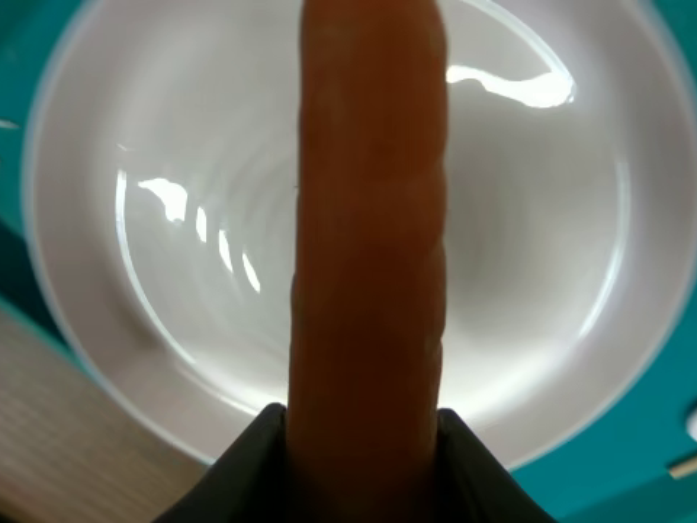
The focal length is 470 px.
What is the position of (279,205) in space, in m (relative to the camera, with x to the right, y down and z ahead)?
(-0.021, -0.017, 0.146)

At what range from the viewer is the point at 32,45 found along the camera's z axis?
5.11 inches

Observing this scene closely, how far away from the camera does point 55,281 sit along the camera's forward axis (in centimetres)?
14.7

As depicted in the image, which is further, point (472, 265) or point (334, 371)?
point (472, 265)

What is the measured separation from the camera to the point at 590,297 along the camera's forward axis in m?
0.153

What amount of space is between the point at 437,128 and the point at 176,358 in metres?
0.140

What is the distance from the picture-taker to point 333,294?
71 mm

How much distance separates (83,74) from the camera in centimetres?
12.4

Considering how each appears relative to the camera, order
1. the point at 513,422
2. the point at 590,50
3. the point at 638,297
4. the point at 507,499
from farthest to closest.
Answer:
the point at 513,422, the point at 638,297, the point at 590,50, the point at 507,499

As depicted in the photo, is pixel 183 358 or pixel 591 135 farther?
pixel 183 358

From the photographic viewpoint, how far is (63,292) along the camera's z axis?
14.9 cm

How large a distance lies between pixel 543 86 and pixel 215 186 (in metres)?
0.098

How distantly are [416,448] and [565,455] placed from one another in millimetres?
152

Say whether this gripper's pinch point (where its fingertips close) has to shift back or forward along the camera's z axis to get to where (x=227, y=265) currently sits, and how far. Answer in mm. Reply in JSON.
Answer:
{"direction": "forward", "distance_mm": 61}

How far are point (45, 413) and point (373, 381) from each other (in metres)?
0.184

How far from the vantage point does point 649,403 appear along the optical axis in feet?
0.582

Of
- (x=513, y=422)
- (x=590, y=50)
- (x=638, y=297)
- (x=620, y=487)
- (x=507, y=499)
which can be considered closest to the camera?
(x=507, y=499)

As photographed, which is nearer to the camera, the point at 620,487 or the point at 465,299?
the point at 465,299

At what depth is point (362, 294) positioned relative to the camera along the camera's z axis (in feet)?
0.231

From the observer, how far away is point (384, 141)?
69mm

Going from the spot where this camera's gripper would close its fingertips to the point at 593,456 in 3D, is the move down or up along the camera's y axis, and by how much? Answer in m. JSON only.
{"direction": "down", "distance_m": 0.047}

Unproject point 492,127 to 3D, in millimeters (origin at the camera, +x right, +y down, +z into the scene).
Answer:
(41, -38, 132)

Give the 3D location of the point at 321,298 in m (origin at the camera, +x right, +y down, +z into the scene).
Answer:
(-0.004, 0.006, 0.072)

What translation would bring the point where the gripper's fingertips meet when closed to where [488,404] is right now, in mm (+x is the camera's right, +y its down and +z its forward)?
(51, 20, 81)

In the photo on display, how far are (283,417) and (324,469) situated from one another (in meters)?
0.017

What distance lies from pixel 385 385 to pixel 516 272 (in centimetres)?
9.6

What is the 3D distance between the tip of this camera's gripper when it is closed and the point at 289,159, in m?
0.080
